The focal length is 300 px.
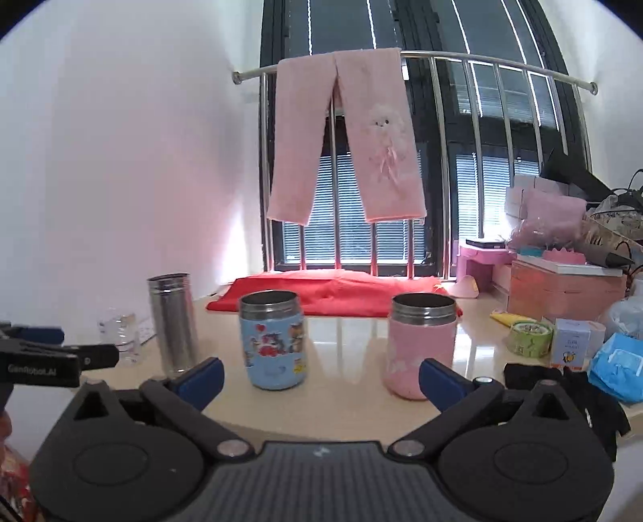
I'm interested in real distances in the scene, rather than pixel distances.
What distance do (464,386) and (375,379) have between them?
316mm

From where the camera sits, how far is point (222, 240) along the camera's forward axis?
1.049 meters

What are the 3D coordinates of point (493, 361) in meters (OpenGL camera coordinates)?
(0.266, -0.116, -0.406)

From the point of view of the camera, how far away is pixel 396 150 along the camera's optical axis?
85.7 centimetres

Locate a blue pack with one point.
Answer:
(617, 368)

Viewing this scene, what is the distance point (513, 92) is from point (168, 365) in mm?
1416

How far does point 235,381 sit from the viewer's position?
395 millimetres

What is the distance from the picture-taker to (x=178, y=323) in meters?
0.376

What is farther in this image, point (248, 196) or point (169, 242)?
point (248, 196)

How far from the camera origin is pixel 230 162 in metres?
1.053

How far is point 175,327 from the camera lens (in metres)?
0.375

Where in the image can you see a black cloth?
[566,384]

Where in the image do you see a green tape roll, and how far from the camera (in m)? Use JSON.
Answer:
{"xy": [529, 338], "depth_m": 0.396}

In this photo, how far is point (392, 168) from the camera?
875 millimetres

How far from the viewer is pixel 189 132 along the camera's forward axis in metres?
0.783

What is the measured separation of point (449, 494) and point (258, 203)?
1.257m

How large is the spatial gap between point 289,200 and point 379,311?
0.516m

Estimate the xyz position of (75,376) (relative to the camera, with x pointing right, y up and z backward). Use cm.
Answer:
(-14.9, -5.3, -12.6)

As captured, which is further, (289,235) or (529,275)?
(289,235)

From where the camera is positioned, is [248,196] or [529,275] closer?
[529,275]
